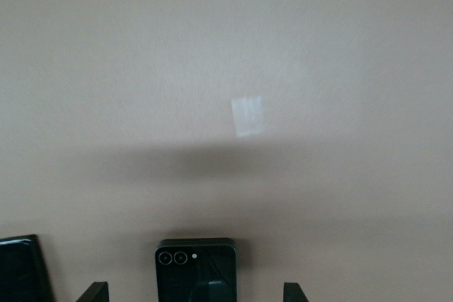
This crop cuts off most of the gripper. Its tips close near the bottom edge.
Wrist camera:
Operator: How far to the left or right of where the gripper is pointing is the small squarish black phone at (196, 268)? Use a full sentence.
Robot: The lateral move that lines the hand up with the small squarish black phone at (196, 268) is 6 millimeters left.
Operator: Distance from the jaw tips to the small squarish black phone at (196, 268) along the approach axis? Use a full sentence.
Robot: The along-axis distance from the fingertips to the small squarish black phone at (196, 268) works out to 89 millimeters.
